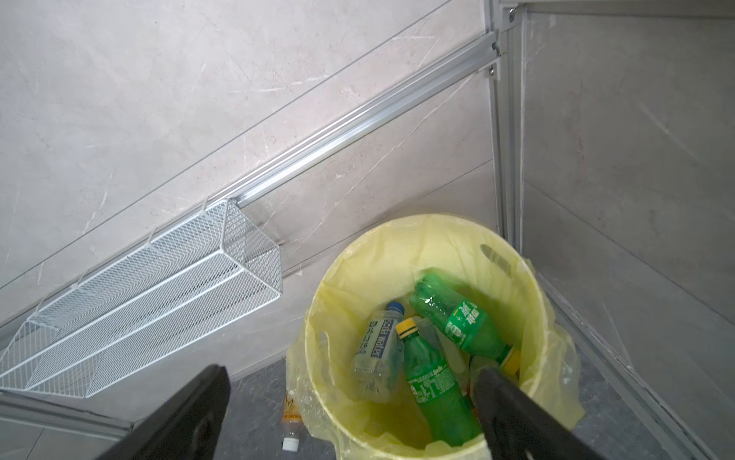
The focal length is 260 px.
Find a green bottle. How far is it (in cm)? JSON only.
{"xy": [435, 388], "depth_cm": 33.3}
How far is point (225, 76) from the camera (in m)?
0.323
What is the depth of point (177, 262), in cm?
40.9
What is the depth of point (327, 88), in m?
0.353
